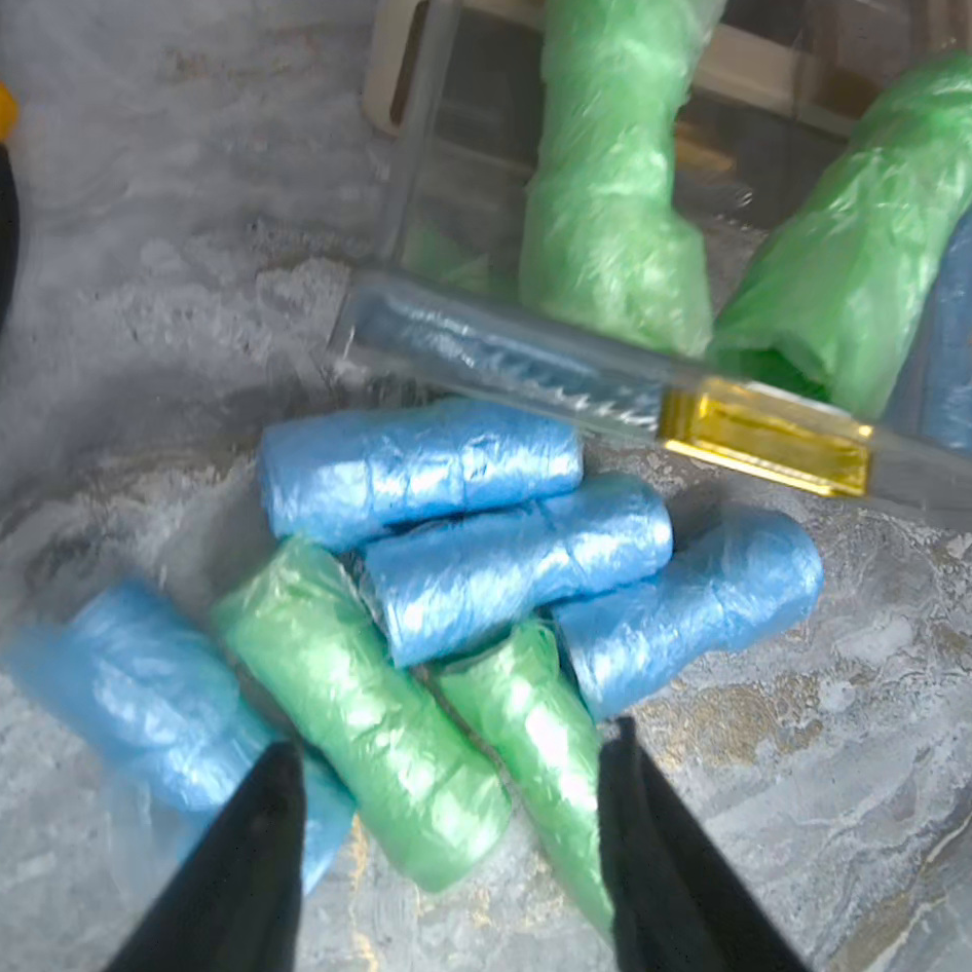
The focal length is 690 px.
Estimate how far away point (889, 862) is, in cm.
26.8
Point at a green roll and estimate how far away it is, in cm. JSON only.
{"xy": [435, 804], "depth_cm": 20.2}
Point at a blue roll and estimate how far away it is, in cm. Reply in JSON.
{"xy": [462, 576], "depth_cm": 21.2}
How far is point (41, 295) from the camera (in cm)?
23.1
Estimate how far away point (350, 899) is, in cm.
21.9
